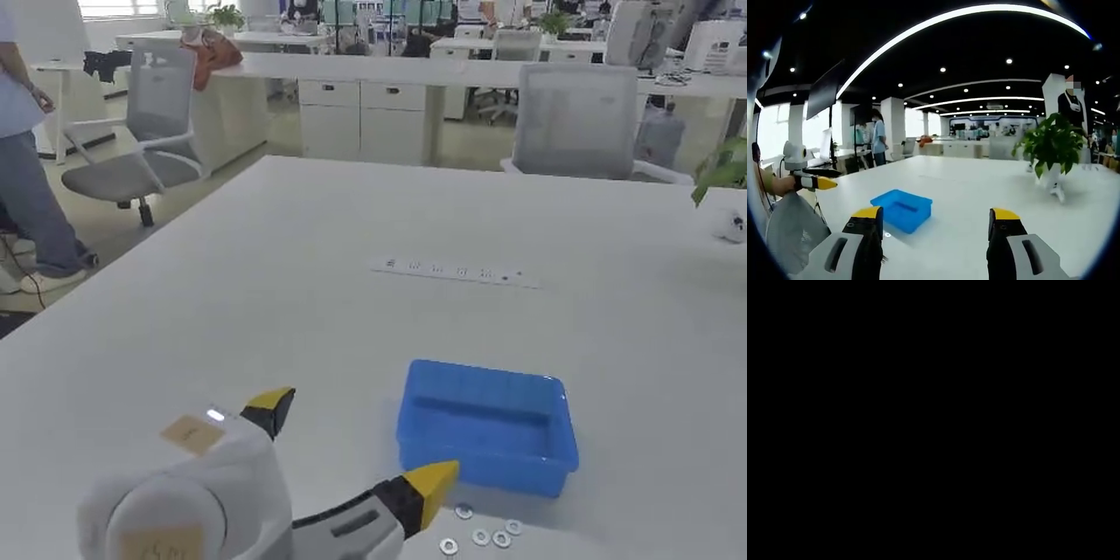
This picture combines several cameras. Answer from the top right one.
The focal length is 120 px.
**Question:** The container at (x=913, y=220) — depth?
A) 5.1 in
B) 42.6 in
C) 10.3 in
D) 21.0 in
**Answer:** C) 10.3 in

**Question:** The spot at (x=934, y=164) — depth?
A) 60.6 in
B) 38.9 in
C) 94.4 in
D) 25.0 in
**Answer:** B) 38.9 in

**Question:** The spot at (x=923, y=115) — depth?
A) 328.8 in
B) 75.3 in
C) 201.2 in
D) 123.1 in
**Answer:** C) 201.2 in

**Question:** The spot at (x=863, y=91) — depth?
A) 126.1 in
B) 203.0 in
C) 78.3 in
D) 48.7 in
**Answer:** A) 126.1 in

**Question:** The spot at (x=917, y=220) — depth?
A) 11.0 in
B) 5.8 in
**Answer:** A) 11.0 in

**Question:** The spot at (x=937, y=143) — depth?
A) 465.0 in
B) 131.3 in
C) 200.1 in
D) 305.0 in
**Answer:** B) 131.3 in

